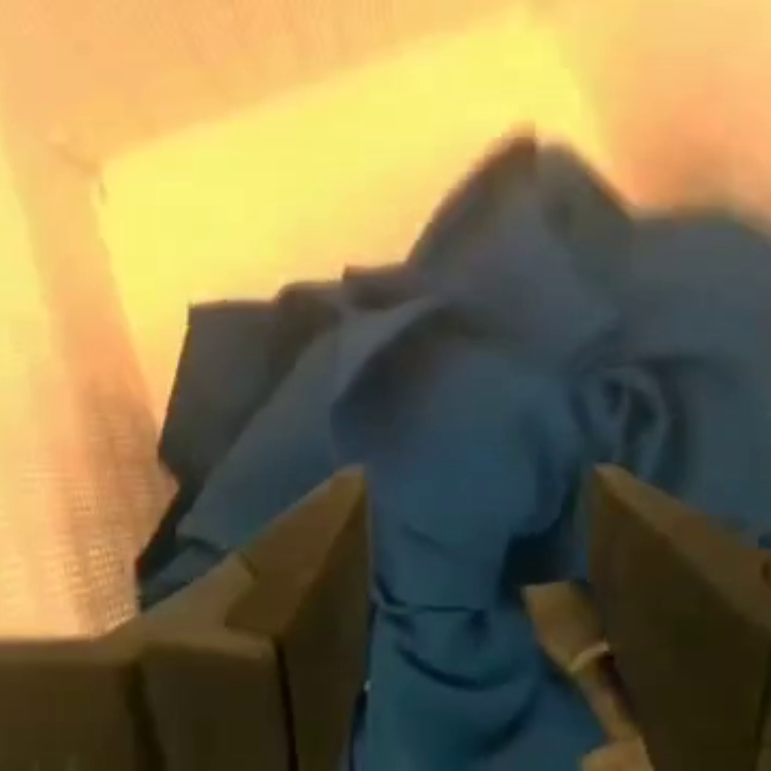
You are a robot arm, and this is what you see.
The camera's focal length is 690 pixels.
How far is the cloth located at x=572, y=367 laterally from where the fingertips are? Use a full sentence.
The side offset from the fingertips to the cloth located at x=572, y=367 works out to 42 mm to the right.
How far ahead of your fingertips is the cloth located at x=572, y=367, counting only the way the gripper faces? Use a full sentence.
The gripper's remaining advance to be level with the cloth located at x=572, y=367 is 101 mm.
